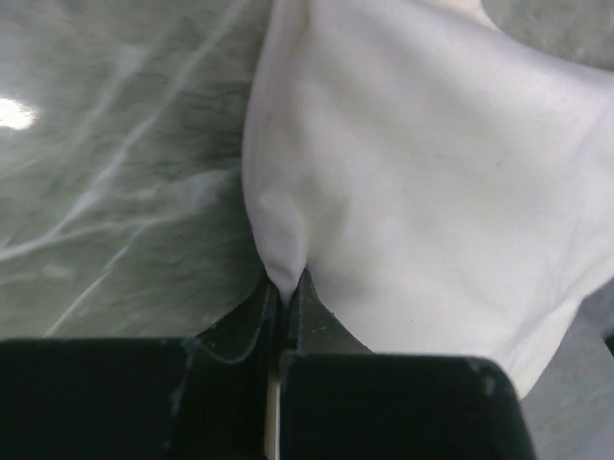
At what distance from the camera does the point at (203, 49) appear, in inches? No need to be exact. 4
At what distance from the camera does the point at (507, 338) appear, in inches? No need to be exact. 9
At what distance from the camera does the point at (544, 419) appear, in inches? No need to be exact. 17
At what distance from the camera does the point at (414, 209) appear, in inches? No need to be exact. 6
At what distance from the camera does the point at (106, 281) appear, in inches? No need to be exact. 5
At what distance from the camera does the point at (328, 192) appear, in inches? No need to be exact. 5
